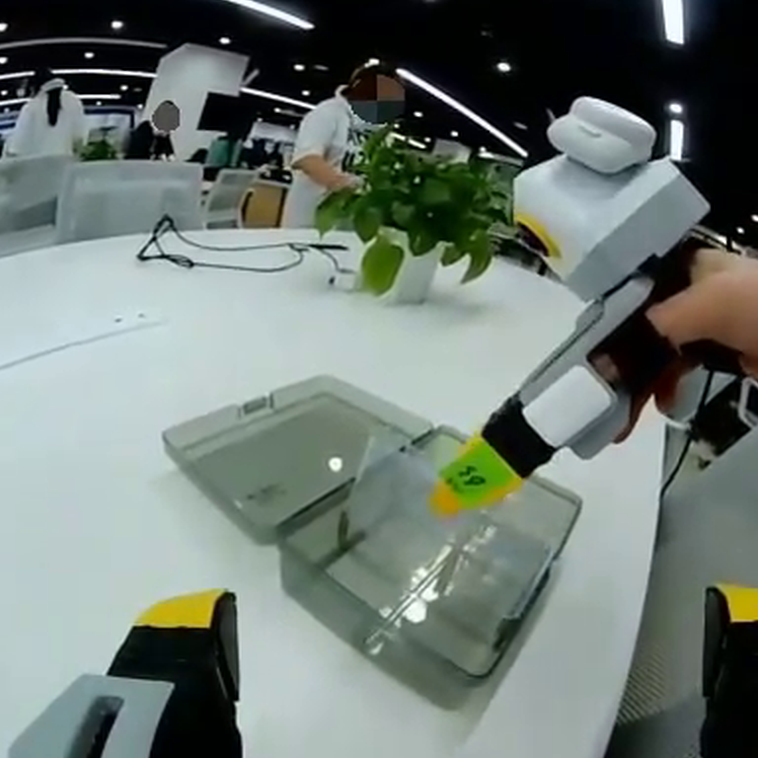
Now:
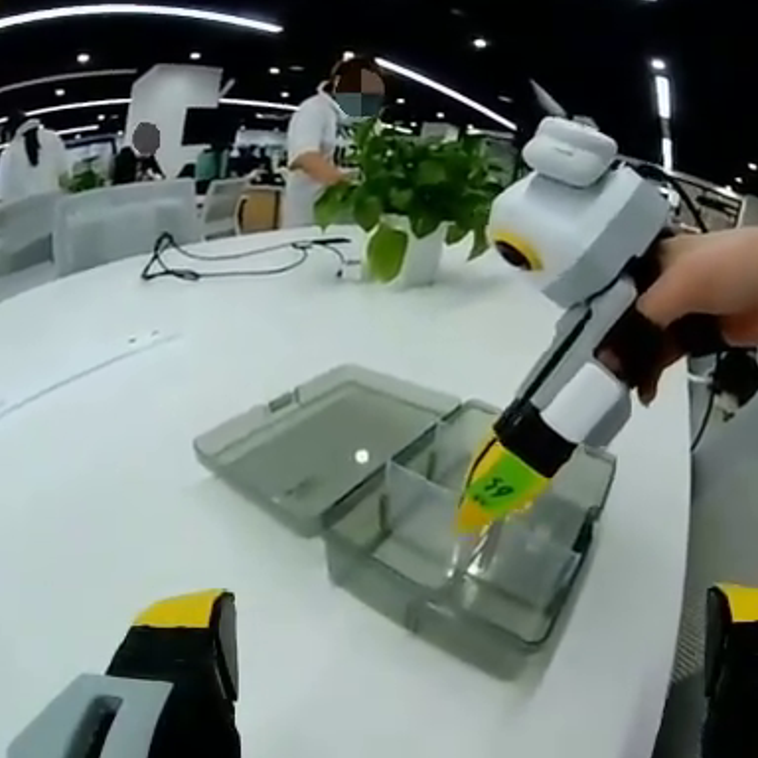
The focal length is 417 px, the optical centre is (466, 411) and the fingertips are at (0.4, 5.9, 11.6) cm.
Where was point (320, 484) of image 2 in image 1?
[283, 493]
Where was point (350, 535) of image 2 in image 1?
[305, 550]
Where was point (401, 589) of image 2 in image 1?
[351, 608]
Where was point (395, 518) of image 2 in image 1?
[354, 536]
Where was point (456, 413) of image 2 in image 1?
[427, 438]
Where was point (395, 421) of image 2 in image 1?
[366, 438]
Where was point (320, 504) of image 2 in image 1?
[281, 513]
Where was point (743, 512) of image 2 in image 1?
[706, 561]
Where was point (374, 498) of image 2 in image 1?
[335, 513]
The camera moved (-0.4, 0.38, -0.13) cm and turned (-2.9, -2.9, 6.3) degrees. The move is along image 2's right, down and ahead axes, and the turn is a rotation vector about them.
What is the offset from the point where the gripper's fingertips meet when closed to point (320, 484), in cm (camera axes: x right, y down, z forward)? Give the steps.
Same point in image 1: (283, 493)
Lens distortion: too large to triangulate
Depth by eye ≈ 22.5 cm
Right of the camera ≈ -8.3 cm
Down from the camera ≈ 4.1 cm
From the fingertips = (right, down, depth) - fingertips = (-8.3, 4.1, 22.5) - (0.4, 5.9, 11.6) = (-8.7, -1.8, 10.9) cm
Between the fingers? no
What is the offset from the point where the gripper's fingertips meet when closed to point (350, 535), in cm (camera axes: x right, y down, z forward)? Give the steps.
Same point in image 1: (305, 550)
Lens distortion: too large to triangulate
Depth by eye ≈ 20.6 cm
Right of the camera ≈ -6.1 cm
Down from the camera ≈ 6.5 cm
From the fingertips = (right, down, depth) - fingertips = (-6.1, 6.5, 20.6) - (0.4, 5.9, 11.6) = (-6.5, 0.6, 9.0) cm
Between the fingers? no
